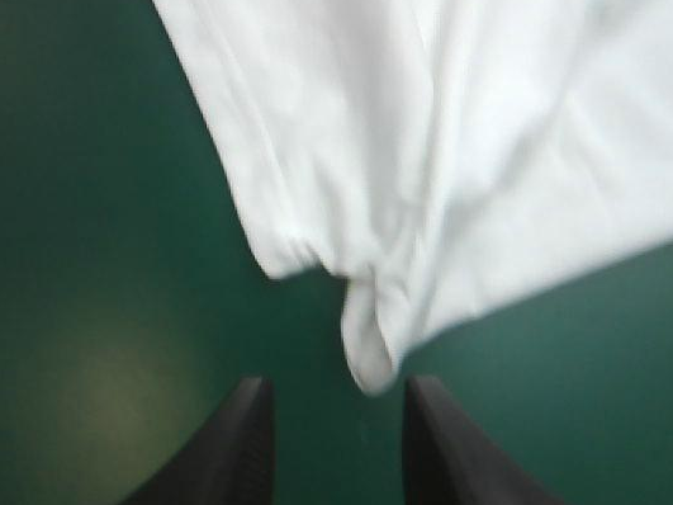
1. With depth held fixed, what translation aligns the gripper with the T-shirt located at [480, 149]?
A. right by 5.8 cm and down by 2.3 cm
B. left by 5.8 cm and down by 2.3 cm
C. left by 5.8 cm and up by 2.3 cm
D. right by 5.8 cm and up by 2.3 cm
D
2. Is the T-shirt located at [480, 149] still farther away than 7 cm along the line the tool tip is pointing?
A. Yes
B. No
A
